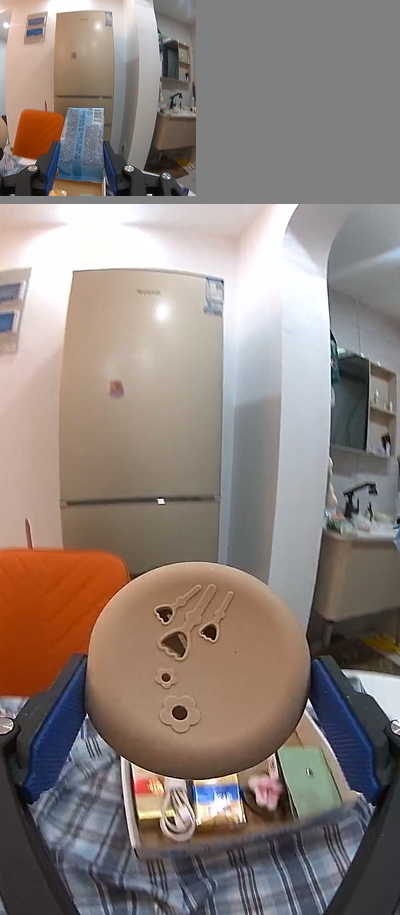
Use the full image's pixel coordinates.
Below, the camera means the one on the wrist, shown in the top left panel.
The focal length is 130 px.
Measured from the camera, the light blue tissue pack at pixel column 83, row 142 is 10.6 centimetres away.
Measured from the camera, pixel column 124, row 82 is 160.5 centimetres away.
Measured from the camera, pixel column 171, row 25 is 154.4 centimetres away.
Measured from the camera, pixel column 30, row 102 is 153.5 centimetres away.
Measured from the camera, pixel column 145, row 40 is 112.3 centimetres away.
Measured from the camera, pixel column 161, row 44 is 118.4 centimetres away.
